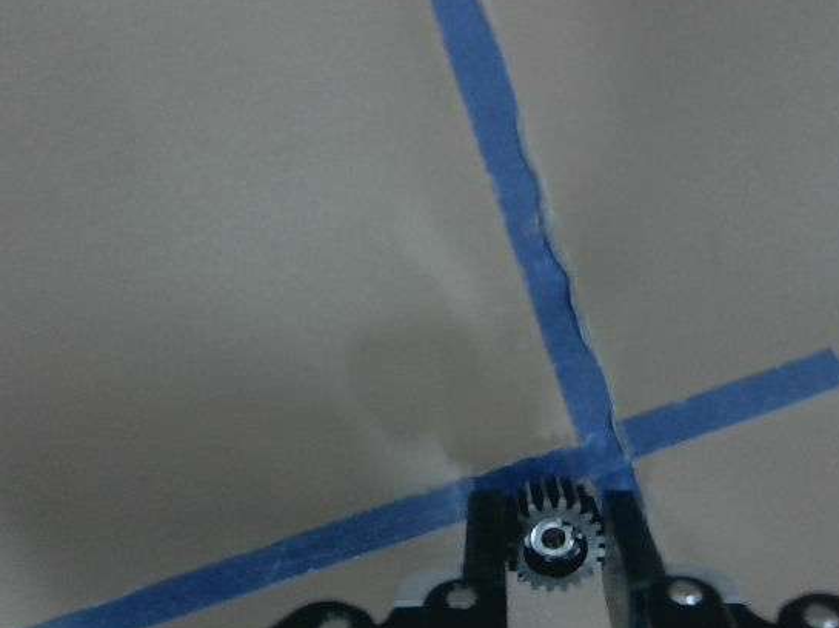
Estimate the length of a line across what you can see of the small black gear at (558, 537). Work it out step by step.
Real size ~ 2.2 cm
Edge pixels: (558, 479), (558, 587)
Size in the image = 587 - 479 = 108 px
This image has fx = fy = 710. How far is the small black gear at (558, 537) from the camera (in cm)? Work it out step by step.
Distance from the camera = focal length * real size / size in the image = 710 * 2.2 / 108 = 14.5 cm
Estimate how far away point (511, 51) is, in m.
0.14
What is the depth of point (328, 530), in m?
0.16
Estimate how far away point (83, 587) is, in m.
0.16
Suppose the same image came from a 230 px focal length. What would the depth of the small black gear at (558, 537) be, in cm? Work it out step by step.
Distance from the camera = focal length * real size / size in the image = 230 * 2.2 / 108 = 4.7 cm
